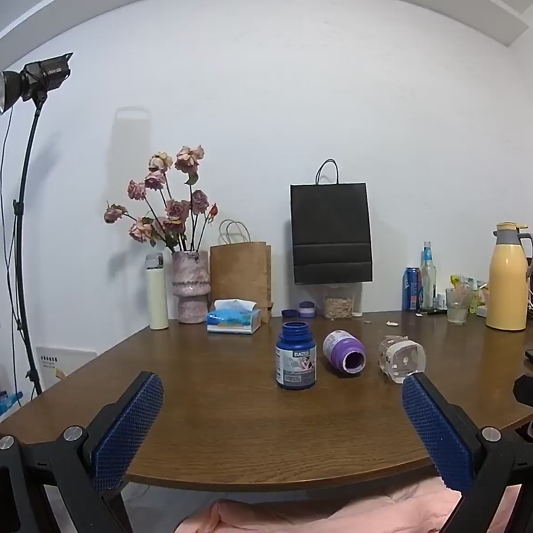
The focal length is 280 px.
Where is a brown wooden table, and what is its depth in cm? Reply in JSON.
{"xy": [238, 422], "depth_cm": 33.0}
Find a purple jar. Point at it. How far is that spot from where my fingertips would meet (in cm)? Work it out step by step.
Where the fingertips would meet: pixel (281, 365), depth: about 13.1 cm
Purple jar: pixel (346, 353), depth: about 44.4 cm
Ahead = object depth - fingertip depth = 44.4 - 13.1 = 31.3 cm
Right of the fingertips: about 10.5 cm
Down from the fingertips: about 6.4 cm
Total distance = sqrt(ahead^2 + right^2 + down^2) = sqrt(31.3^2 + 10.5^2 + 6.4^2) = 33.6 cm
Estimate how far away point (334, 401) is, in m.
0.375
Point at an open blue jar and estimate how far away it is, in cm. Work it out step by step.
Position in the image: (295, 362)
Opposite edges: (275, 355), (316, 355)
Apparent span = 316 - 275 = 41 px
Real span: about 6.3 cm
Depth = focal length * real span / apparent span = 280 * 6.3 / 41 = 43.0 cm
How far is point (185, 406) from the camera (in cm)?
36.7
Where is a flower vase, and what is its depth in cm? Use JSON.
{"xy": [191, 286], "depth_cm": 87.6}
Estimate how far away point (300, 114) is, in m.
0.938
